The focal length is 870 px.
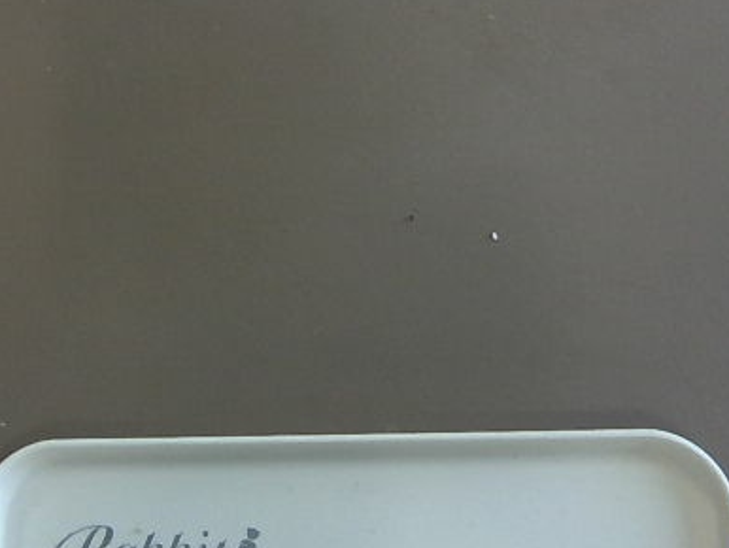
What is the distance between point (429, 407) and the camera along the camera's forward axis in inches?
14.68

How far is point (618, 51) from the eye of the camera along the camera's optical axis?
0.396 meters

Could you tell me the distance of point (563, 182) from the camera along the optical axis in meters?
0.387

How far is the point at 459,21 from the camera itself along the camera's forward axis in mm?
399

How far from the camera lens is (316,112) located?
1.290 ft

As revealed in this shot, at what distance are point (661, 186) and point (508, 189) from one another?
0.066 meters

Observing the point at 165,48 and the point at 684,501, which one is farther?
the point at 165,48

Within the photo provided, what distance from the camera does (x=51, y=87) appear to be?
397mm

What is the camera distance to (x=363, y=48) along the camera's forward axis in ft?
1.305

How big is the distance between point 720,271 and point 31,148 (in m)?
0.311

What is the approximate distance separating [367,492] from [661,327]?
0.467ft

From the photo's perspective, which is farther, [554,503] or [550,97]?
[550,97]

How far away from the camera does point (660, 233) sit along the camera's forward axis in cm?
38.3

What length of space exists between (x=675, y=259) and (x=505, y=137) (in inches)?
3.55

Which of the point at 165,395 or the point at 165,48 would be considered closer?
the point at 165,395

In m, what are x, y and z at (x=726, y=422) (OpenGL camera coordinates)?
(0.149, -0.061, -0.370)

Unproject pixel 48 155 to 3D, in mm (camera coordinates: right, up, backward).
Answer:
(-145, 54, -392)

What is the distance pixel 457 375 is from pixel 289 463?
0.263ft

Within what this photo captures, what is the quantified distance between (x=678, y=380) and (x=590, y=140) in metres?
0.110

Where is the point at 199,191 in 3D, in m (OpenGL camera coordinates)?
(-0.074, 0.037, -0.389)

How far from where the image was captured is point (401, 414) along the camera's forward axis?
37.3cm
